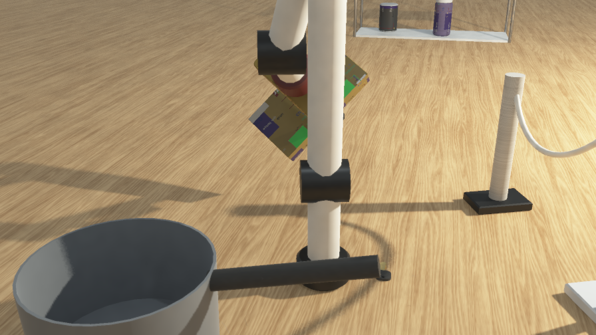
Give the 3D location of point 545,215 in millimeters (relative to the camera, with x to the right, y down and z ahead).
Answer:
(397, 76, 934)

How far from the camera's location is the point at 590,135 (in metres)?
1.269

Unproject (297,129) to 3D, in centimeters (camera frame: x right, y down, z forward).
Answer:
(-0.2, -6.2, 95.6)

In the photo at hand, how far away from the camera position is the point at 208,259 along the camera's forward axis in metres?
0.650

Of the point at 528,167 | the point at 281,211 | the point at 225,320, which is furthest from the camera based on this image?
the point at 528,167

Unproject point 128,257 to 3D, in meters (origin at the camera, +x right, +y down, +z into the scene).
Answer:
(-0.205, 0.109, 0.704)

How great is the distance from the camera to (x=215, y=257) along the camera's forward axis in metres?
0.609

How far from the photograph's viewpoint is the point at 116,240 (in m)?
0.692

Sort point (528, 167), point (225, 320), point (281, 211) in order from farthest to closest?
point (528, 167)
point (281, 211)
point (225, 320)

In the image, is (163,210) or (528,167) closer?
(163,210)

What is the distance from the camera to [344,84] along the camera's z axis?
37.48 inches

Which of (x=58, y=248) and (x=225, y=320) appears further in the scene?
(x=225, y=320)

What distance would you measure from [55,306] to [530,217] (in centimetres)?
70.4

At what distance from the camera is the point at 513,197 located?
95.9 cm

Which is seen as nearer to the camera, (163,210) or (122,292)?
(122,292)

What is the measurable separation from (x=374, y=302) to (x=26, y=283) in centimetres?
39.8

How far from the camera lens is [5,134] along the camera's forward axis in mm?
1301

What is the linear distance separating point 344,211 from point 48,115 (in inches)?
33.66

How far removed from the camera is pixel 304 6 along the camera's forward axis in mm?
655

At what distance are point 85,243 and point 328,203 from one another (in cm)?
28.9

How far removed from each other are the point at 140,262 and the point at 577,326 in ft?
1.721

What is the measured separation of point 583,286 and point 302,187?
0.376 m

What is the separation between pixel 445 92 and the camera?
1594 millimetres
